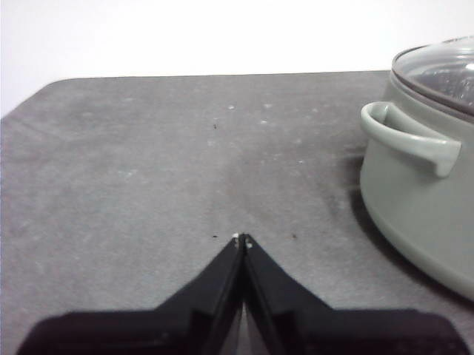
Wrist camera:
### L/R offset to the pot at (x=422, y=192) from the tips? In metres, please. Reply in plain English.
About 0.122 m to the right.

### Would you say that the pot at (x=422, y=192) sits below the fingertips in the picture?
No.

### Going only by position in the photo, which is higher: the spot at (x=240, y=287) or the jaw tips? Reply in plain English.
In the photo, the jaw tips appear higher than the spot at (x=240, y=287).

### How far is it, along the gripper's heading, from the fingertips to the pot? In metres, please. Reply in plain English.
0.096 m along the approach axis.

